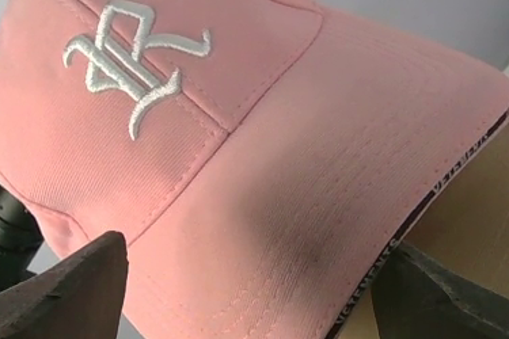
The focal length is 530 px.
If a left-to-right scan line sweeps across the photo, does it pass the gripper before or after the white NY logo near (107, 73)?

After.

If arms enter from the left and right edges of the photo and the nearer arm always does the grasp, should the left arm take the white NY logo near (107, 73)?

Yes.

